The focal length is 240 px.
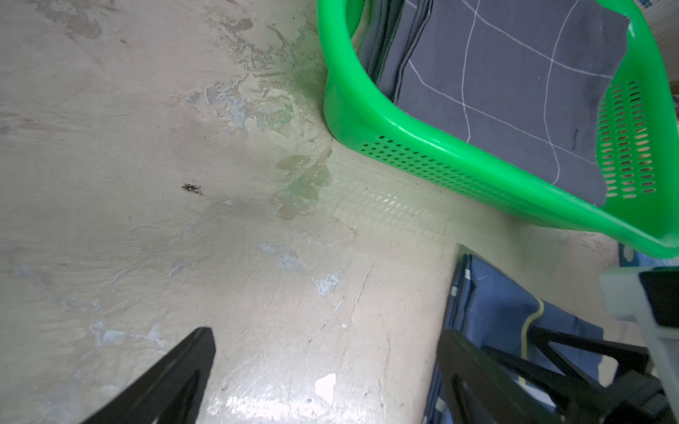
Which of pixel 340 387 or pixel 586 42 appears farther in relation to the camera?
pixel 586 42

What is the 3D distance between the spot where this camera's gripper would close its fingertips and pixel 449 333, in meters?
0.049

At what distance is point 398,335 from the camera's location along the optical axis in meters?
0.202

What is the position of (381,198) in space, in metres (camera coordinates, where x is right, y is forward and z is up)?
(0.047, 0.219, 0.007)

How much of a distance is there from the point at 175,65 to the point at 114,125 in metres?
0.060

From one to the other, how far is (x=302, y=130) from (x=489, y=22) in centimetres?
18.9

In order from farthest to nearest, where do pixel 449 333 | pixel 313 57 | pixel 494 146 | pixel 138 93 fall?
pixel 313 57 → pixel 494 146 → pixel 138 93 → pixel 449 333

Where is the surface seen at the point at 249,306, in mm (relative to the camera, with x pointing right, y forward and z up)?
(-57, 168, -66)

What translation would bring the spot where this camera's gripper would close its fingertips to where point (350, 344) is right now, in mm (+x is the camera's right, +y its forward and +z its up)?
(16, 92, -52)

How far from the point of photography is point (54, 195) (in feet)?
0.467

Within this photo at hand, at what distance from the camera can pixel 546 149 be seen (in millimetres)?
209

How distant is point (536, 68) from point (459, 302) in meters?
0.221

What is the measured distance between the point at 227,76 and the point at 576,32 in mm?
327

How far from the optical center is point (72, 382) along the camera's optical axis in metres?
0.131

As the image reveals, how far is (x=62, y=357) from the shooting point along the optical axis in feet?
0.431

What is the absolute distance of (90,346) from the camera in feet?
0.446

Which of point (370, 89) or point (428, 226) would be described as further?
point (428, 226)

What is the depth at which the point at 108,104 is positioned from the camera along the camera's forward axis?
6.30 inches

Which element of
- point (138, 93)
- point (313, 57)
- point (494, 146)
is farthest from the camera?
point (313, 57)

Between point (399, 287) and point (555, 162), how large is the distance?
0.169 m

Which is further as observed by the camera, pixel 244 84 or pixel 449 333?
pixel 244 84

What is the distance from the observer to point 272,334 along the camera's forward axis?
0.170m

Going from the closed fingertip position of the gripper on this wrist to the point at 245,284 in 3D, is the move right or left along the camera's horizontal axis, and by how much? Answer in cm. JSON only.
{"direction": "left", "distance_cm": 6.1}

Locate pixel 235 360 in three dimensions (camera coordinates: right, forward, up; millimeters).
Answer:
(-63, 159, -97)

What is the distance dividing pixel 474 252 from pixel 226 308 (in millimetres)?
237

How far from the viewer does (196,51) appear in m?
0.186

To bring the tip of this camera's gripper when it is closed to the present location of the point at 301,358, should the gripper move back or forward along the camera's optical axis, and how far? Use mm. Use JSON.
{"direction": "forward", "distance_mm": 78}
